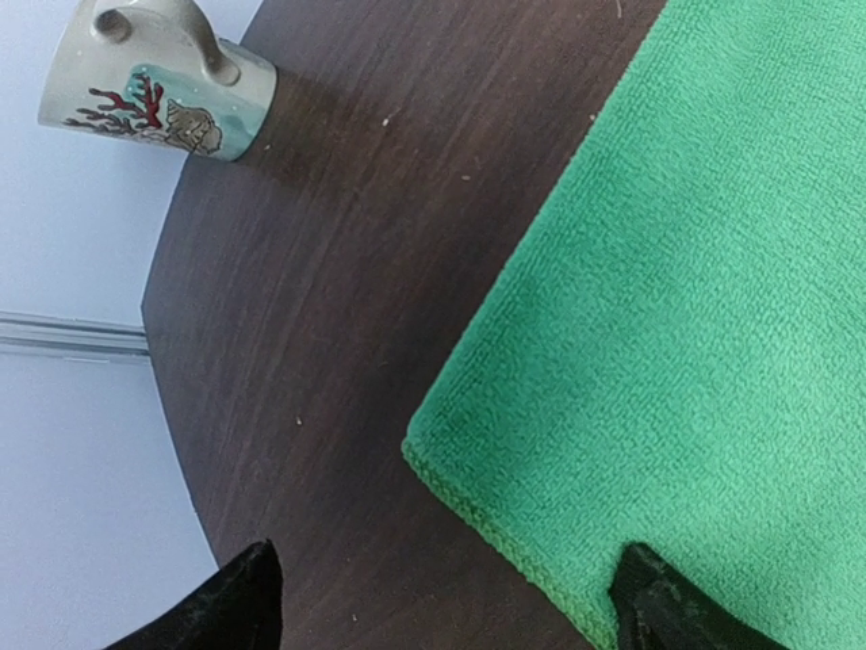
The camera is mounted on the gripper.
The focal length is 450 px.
Q1. Tell me whether the green towel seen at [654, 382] is left or right of the end effector.
A1. Right

Q2. To point my fingers straight at the green towel, up or down in my image?
A2. Up

